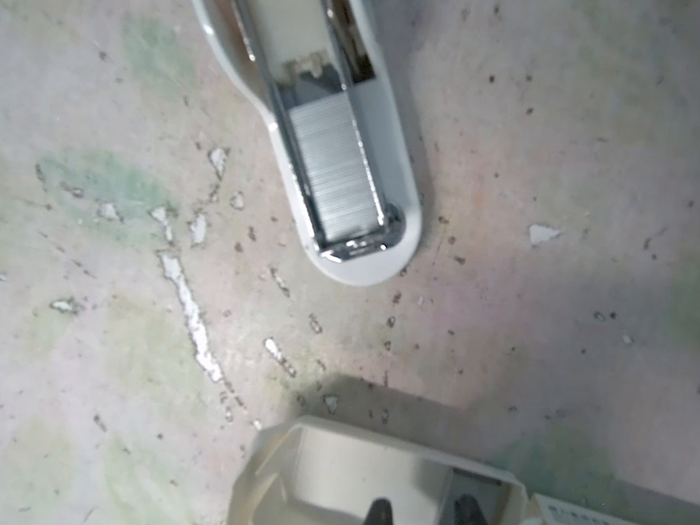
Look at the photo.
Checking the point at (106, 107) against the pink-and-white stapler at (328, 100), the farther from the camera turns out to be the point at (106, 107).
Looking at the point at (585, 21) and the point at (140, 254), what sits nearer the lens is the point at (585, 21).
The point at (255, 246) is at a depth of eleven centimetres.
The point at (275, 87) is at a depth of eight centimetres.
Seen from the camera, the point at (135, 208) lies at a depth of eleven centimetres.
From the lens, the point at (485, 121) is about nine centimetres away.
